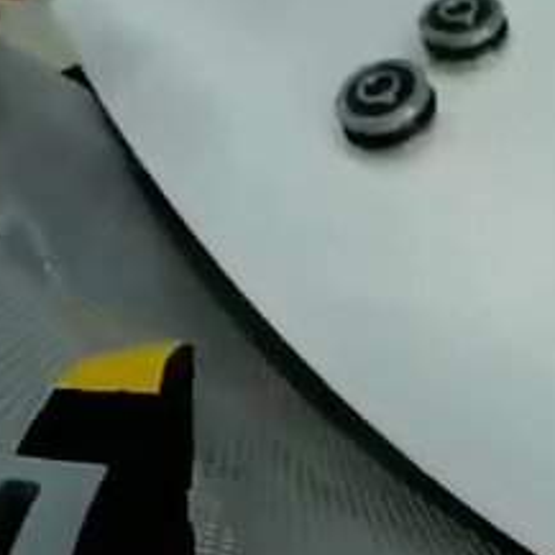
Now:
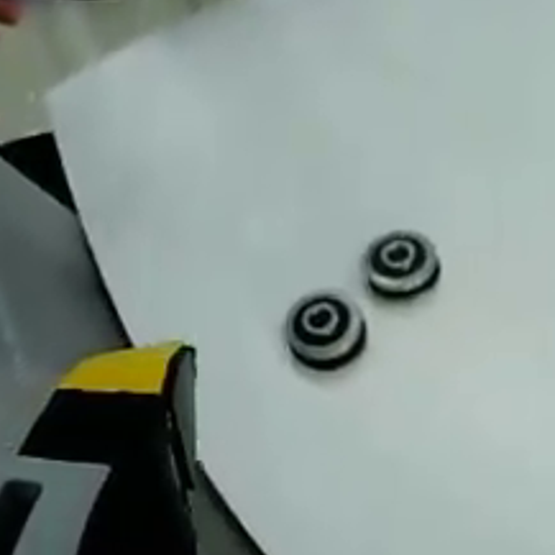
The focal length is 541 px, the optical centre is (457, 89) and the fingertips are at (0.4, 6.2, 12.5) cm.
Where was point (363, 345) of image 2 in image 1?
[431, 110]
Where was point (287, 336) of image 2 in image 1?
[340, 114]
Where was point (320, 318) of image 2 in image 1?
[379, 86]
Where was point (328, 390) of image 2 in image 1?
[389, 173]
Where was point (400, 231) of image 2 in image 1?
out of view
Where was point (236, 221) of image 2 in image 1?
[267, 35]
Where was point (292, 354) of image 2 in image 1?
[346, 135]
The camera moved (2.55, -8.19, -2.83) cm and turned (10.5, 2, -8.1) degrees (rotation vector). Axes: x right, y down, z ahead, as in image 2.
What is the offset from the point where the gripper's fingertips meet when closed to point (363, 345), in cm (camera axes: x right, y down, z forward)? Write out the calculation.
Match in image 1: (431, 110)
Lens distortion: too large to triangulate
Depth ≈ 25.3 cm
Right of the camera ≈ -4.8 cm
Down from the camera ≈ 13.2 cm
Offset = (right, down, depth) − fingertips = (-4.8, 13.2, 25.3) − (0.4, 6.2, 12.5) = (-5.2, 7.0, 12.8) cm
Is that point where the fingertips would close? no
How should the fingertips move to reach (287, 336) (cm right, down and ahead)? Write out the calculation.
Match in image 1: (340, 114)
Lens distortion: too large to triangulate
Depth ≈ 24.7 cm
Right of the camera ≈ -8.7 cm
Down from the camera ≈ 12.7 cm
Offset = (right, down, depth) − fingertips = (-8.7, 12.7, 24.7) − (0.4, 6.2, 12.5) = (-9.1, 6.5, 12.2) cm
Is that point where the fingertips would close? no
